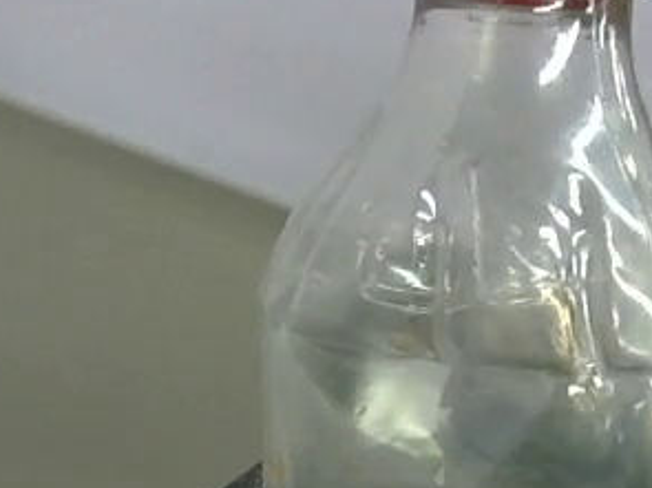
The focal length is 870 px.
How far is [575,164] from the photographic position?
8.8 centimetres

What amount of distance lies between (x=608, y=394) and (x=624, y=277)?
1.2cm

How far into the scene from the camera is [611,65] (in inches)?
3.64

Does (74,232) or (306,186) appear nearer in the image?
(74,232)

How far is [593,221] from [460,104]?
0.061 ft

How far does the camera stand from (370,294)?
0.291 ft

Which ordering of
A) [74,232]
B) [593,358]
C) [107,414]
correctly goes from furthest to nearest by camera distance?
[74,232], [107,414], [593,358]

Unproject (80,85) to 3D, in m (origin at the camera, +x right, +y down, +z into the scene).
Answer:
(-0.213, -0.138, 0.838)

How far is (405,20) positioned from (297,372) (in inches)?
25.80

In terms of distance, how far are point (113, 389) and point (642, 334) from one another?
22.02 inches

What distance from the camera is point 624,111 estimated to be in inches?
3.64

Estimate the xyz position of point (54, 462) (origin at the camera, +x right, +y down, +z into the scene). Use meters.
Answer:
(-0.166, 0.136, 0.553)

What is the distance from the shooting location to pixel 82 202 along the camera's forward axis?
29.45 inches

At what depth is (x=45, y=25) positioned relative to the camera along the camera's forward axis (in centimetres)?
81.8

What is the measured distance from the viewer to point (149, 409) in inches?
23.63

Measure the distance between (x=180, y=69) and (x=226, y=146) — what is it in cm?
7.5

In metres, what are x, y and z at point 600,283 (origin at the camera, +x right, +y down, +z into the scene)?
(0.027, 0.004, 0.084)

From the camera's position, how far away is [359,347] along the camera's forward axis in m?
0.088

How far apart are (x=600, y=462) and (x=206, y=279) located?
641mm

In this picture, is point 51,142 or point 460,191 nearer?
point 460,191

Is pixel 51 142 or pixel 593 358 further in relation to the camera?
pixel 51 142

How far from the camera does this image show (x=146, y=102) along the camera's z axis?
82.6 centimetres

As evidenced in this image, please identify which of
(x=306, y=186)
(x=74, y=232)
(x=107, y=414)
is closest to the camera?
(x=107, y=414)
